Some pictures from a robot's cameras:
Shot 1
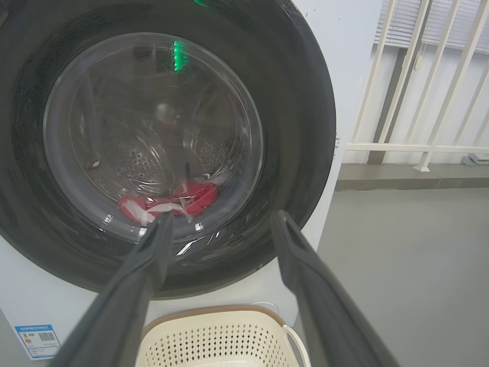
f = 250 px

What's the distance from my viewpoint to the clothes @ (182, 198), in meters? 0.471
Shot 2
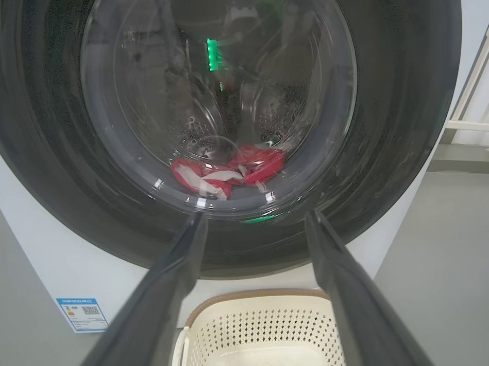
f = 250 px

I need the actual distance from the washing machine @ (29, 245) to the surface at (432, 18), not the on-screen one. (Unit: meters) 0.563
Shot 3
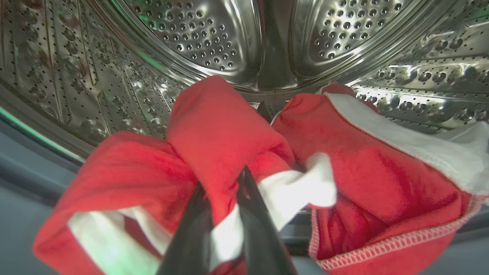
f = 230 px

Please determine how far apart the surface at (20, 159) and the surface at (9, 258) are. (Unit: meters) 0.051
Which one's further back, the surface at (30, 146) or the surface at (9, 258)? surface at (30, 146)
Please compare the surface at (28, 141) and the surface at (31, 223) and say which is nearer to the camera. surface at (31, 223)
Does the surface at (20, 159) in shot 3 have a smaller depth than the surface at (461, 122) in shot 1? Yes.
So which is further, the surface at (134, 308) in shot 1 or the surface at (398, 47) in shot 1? surface at (398, 47) in shot 1
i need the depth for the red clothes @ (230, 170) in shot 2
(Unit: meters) 0.419
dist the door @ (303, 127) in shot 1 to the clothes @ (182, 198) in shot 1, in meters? 0.258
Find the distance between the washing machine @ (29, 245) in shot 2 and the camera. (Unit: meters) 0.365
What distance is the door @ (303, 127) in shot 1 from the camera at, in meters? 0.344
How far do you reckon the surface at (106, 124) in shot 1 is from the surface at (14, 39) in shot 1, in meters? 0.158
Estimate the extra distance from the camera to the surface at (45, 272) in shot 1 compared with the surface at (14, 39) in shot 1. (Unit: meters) 0.143
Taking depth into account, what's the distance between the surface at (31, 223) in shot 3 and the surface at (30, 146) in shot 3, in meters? 0.045
